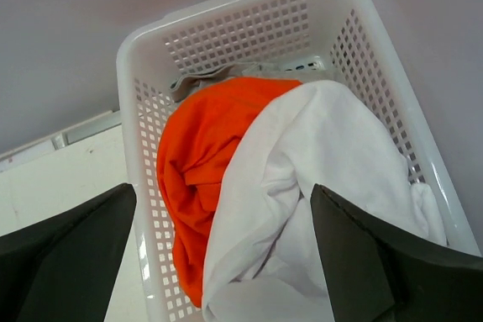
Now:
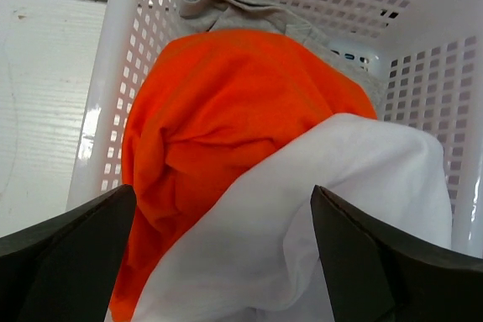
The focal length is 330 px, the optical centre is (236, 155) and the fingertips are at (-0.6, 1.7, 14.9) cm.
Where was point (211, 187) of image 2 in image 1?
[215, 184]
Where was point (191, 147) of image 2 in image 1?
[197, 168]
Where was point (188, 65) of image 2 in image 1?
[177, 123]
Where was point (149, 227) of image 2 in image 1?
[194, 232]
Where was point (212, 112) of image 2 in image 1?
[200, 140]
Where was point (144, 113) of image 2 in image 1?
[162, 163]
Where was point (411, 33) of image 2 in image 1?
[325, 29]
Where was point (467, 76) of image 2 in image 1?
[362, 33]
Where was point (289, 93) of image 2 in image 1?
[236, 105]
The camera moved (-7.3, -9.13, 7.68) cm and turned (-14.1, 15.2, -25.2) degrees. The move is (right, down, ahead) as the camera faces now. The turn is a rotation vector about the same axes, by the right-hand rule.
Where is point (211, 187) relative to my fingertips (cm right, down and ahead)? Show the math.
Match in image 1: (215, 184)
Lens distortion: small
Without the rotation = (215, 184) rotated by (14.1, -15.2, 25.2) degrees = (132, 71)
Shift in y = 71 - 187 = -116 px
Pixels from centre = 71 - 155 = -84 px
Depth = (focal length * move down - pixels from centre * move ahead) / shift = (330 * (-9.13) - (-84) * 7.68) / (-116) = (-3012.9 - (-645.12)) / (-116) = -2367.78 / (-116) = 20.4 cm
Right of the camera = (x - centre x) * depth / focal length = (211 - 236) * 20.4 / 330 = -1.5 cm
Down from the camera = (y - centre y) * depth / focal length = (187 - 155) * 20.4 / 330 = 2.0 cm
From the fingertips = (right, down, depth) - fingertips = (-1.5, 2.0, 20.4) - (-0.6, 1.7, 14.9) = (-0.9, 0.3, 5.5) cm
Between the fingers? no
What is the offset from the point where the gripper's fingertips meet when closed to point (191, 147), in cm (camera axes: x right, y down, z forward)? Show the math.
Match in image 1: (197, 168)
Lens distortion: small
Without the rotation = (197, 168) rotated by (14.1, -15.2, 25.2) degrees = (120, 46)
Shift in y = 46 - 147 = -101 px
Pixels from centre = 46 - 155 = -109 px
Depth = (focal length * move down - pixels from centre * move ahead) / shift = (330 * (-9.13) - (-109) * 7.68) / (-101) = (-3012.9 - (-837.12)) / (-101) = -2175.78 / (-101) = 21.5 cm
Right of the camera = (x - centre x) * depth / focal length = (191 - 236) * 21.5 / 330 = -2.9 cm
Down from the camera = (y - centre y) * depth / focal length = (147 - 155) * 21.5 / 330 = -0.5 cm
From the fingertips = (right, down, depth) - fingertips = (-2.9, -0.5, 21.5) - (-0.6, 1.7, 14.9) = (-2.3, -2.2, 6.6) cm
Between the fingers? no
